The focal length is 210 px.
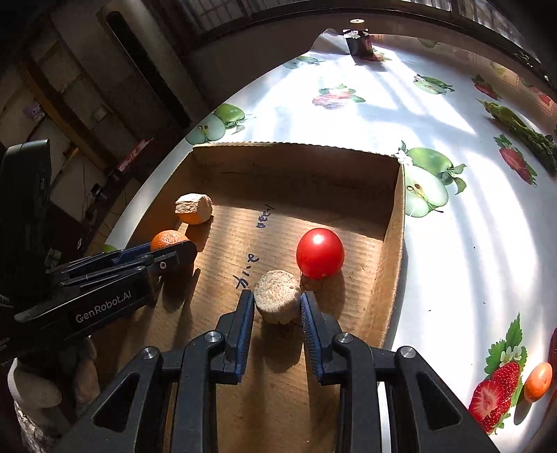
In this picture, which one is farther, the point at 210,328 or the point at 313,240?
the point at 210,328

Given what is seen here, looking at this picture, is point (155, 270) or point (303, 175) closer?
point (155, 270)

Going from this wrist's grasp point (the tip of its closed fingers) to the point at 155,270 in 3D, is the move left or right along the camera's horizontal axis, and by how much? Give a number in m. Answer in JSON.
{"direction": "left", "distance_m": 0.074}

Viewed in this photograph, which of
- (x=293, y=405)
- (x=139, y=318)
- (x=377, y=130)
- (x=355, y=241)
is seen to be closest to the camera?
(x=293, y=405)

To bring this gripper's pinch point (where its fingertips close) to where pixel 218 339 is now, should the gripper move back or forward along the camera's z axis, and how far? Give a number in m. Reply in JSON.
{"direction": "back", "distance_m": 0.055}

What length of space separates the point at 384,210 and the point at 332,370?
4.80 inches

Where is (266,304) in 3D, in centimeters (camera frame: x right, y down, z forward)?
(-0.5, 3.7, 11.8)

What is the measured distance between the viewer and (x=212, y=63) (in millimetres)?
1182

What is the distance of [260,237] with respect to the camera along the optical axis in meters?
0.17

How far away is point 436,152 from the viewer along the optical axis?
15.4 centimetres

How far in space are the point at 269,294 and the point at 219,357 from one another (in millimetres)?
55

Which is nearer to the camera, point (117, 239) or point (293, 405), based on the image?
point (293, 405)

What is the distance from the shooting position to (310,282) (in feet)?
0.45

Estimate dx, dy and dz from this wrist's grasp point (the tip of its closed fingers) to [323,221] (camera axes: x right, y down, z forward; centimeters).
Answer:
(3.5, -5.1, 2.6)

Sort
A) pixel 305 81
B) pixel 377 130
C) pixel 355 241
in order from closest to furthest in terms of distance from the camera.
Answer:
pixel 355 241 → pixel 377 130 → pixel 305 81

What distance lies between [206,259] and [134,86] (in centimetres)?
183.7

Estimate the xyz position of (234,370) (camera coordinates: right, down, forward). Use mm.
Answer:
(-14, 45, 64)

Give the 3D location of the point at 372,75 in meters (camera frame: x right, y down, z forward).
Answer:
(0.166, -0.282, 0.255)

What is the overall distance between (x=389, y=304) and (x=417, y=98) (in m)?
0.30

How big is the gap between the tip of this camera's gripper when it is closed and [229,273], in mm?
48

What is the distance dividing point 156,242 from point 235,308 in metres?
0.09

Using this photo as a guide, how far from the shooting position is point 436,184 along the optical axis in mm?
141

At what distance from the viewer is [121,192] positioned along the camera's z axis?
1220mm

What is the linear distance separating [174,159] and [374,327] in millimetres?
273

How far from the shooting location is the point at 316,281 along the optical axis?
13.7 cm

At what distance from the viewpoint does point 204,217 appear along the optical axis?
0.18 meters

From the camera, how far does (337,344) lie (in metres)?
0.07
